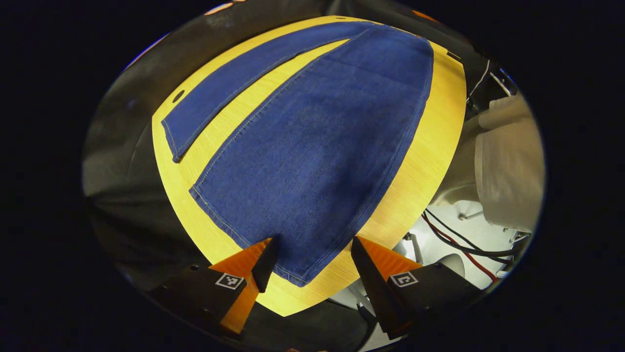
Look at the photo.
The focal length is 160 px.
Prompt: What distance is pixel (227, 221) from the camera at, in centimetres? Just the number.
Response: 14.6

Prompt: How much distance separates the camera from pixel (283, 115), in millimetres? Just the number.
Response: 160

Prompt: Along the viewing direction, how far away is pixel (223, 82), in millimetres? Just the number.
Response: 198

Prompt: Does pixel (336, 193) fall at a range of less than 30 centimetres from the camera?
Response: yep

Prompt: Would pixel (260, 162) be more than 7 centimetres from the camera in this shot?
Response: yep

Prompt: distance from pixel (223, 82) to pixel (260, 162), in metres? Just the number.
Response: 0.214

